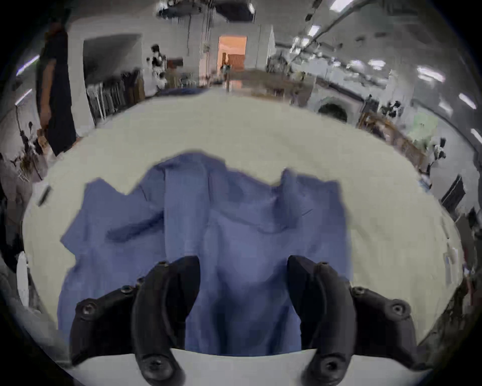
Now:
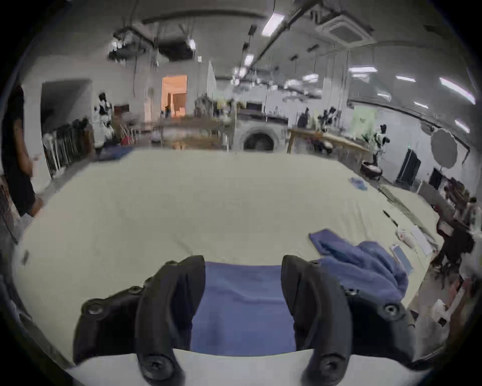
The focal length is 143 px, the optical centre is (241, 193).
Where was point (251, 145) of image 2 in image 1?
[324, 114]
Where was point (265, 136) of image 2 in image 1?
[339, 109]
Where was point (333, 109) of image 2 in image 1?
[398, 103]
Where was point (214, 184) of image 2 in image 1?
[323, 137]
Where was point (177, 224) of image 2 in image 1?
[309, 165]
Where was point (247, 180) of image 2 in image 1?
[350, 144]
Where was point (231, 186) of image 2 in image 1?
[339, 144]
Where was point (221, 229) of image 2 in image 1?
[354, 184]
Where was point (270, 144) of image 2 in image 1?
[343, 118]
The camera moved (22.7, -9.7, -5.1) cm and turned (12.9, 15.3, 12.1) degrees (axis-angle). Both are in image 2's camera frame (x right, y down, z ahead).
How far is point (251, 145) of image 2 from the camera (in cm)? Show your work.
In image 1: (324, 114)
Lens distortion: too large to triangulate
Estimated depth ≈ 154.3 cm
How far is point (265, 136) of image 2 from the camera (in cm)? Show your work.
In image 1: (339, 109)
Lens distortion: too large to triangulate
Estimated depth ≈ 149.9 cm
